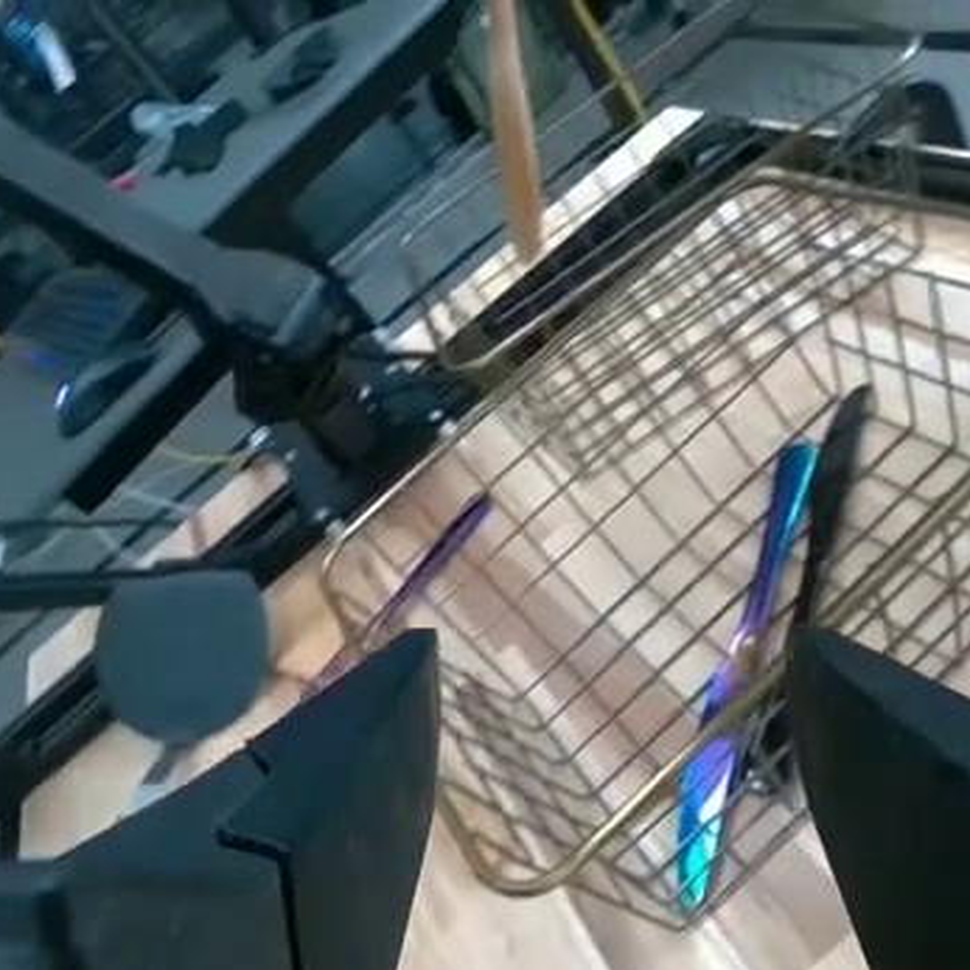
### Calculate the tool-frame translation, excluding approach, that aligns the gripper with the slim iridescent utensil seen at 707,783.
Right by 58 mm, down by 182 mm.

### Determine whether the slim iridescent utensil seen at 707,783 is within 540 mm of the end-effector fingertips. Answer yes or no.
Yes.

